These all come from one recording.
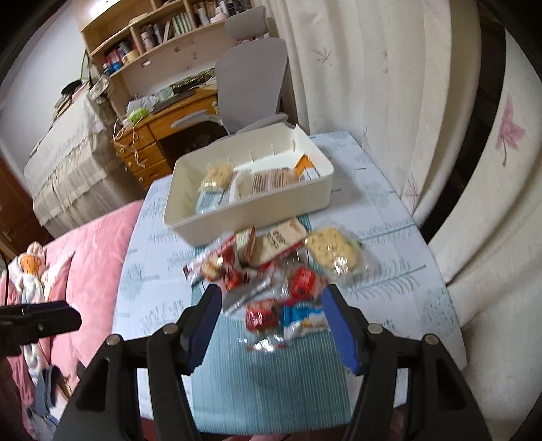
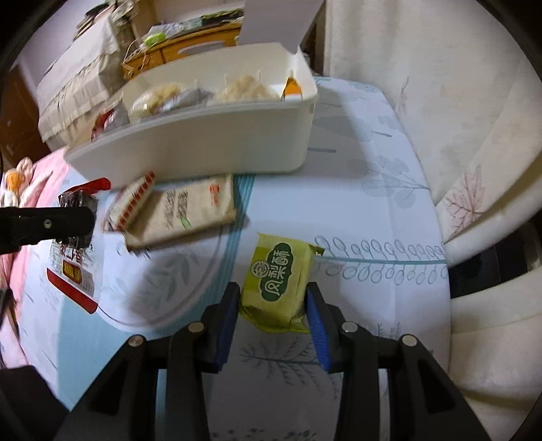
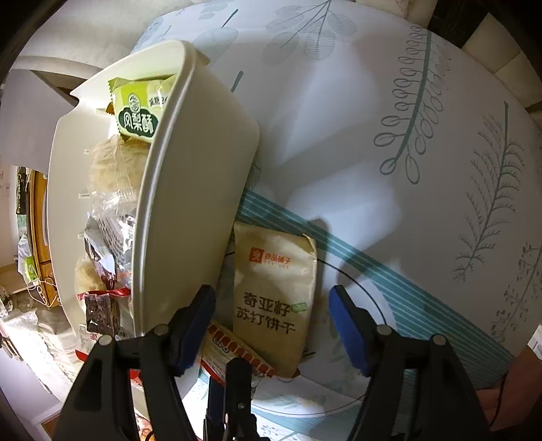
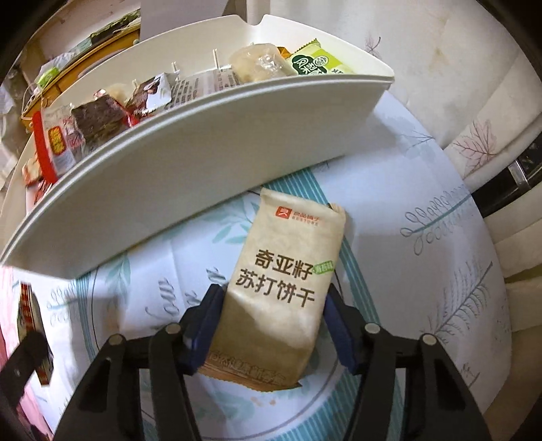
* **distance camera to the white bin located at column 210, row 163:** 9 cm
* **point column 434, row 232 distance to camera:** 13 cm
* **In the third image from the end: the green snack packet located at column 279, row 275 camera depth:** 12 cm
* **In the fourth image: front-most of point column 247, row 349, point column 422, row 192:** point column 247, row 349
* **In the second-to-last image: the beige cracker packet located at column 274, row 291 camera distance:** 13 cm
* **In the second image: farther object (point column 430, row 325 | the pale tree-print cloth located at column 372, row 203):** the pale tree-print cloth located at column 372, row 203
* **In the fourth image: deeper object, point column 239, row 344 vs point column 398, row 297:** point column 398, row 297
